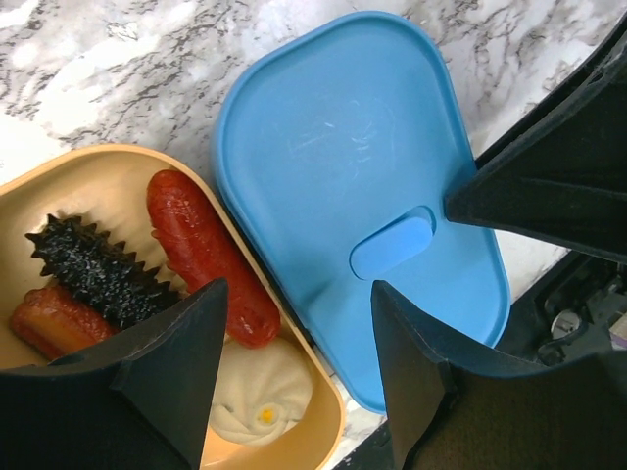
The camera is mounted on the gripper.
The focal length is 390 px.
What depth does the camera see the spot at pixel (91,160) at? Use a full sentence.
Looking through the camera, the spot at pixel (91,160) is about 15.5 cm away.
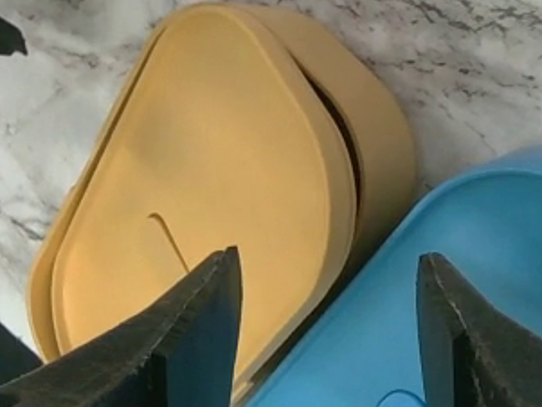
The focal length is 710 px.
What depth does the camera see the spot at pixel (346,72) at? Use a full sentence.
Looking through the camera, the spot at pixel (346,72) is about 21.6 cm away.
